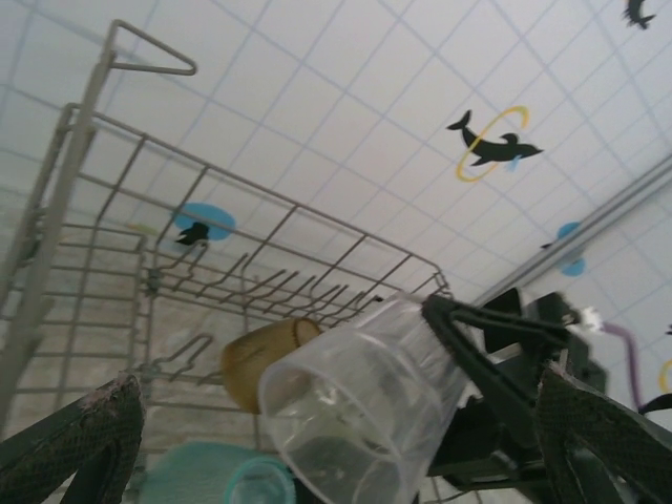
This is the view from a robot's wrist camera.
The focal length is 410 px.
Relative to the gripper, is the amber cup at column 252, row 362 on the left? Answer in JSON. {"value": true}
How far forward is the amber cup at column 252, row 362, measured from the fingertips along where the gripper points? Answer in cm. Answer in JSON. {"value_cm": 19.8}
